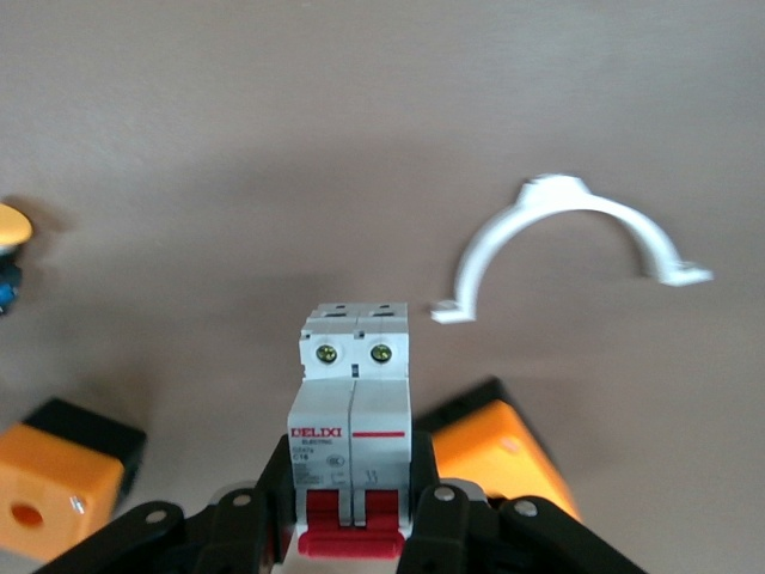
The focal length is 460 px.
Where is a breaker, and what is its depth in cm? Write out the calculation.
Position in the image: (349, 423)
Opposite edges: (288, 430), (410, 430)
Apparent size = 410 − 288 = 122 px
Actual size ≈ 3.5 cm
Distance = focal length × actual size ÷ apparent size = 460 × 3.5 ÷ 122 = 13.2 cm
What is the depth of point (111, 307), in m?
0.311
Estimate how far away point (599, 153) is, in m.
0.254
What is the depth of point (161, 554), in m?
0.102
